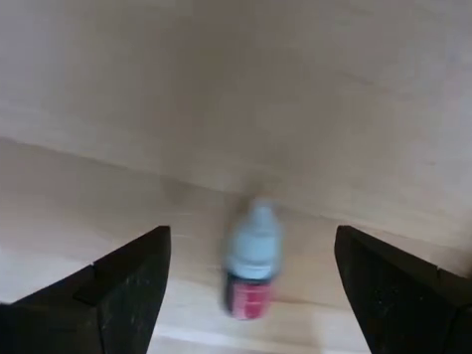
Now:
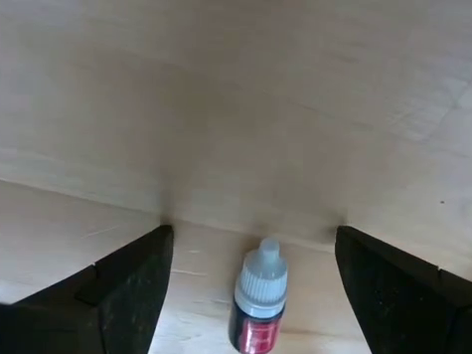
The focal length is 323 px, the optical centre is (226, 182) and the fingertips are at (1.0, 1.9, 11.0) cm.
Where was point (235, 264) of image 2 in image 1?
[226, 226]
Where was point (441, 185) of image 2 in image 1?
[435, 147]
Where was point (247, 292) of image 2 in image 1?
[239, 253]
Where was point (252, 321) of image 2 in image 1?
[244, 283]
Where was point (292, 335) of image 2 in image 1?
[285, 304]
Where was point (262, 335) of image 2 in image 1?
[254, 297]
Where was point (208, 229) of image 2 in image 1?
[201, 189]
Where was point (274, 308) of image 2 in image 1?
[266, 269]
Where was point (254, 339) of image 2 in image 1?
[246, 302]
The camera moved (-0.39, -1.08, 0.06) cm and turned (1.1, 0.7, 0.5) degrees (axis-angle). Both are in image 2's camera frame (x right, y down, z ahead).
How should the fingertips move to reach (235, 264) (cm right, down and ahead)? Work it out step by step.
Same point in image 1: (226, 226)
Lens distortion: small
Without the rotation = (226, 226) rotated by (-1.1, -0.7, -0.5) degrees = (222, 232)
Shift in y = 232 − 264 = -32 px
Pixels from centre = 232 − 182 = 50 px
Depth = (focal length × move down − pixels from centre × move ahead) ÷ shift = (323 × (-1.08) − 50 × 0.06) ÷ (-32) = (-348.84 − 3) ÷ (-32) = -351.84 ÷ (-32) = 11.0 cm
Right of the camera = (x − centre x) × depth ÷ focal length = (235 − 226) × 11.0 ÷ 323 = 0.3 cm
Down from the camera = (y − centre y) × depth ÷ focal length = (264 − 182) × 11.0 ÷ 323 = 2.8 cm
Offset = (right, down, depth) − fingertips = (0.3, 2.8, 11.0) − (1.0, 1.9, 11.0) = (-0.7, 0.9, 0.0) cm
Between the fingers? yes
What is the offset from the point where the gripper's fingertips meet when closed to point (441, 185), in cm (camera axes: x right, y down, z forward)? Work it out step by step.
Same point in image 1: (435, 147)
Lens distortion: small
Without the rotation = (435, 147) rotated by (-1.1, -0.7, -0.5) degrees = (429, 152)
Shift in y = 152 − 185 = -33 px
Pixels from centre = 152 − 182 = -30 px
Depth = (focal length × move down − pixels from centre × move ahead) ÷ shift = (323 × (-1.08) − (-30) × 0.06) ÷ (-33) = (-348.84 − (-1.8)) ÷ (-33) = -347.04 ÷ (-33) = 10.5 cm
Right of the camera = (x − centre x) × depth ÷ focal length = (441 − 226) × 10.5 ÷ 323 = 7.0 cm
Down from the camera = (y − centre y) × depth ÷ focal length = (185 − 182) × 10.5 ÷ 323 = 0.1 cm
Offset = (right, down, depth) − fingertips = (7.0, 0.1, 10.5) − (1.0, 1.9, 11.0) = (6.0, -1.8, -0.5) cm
Between the fingers? no
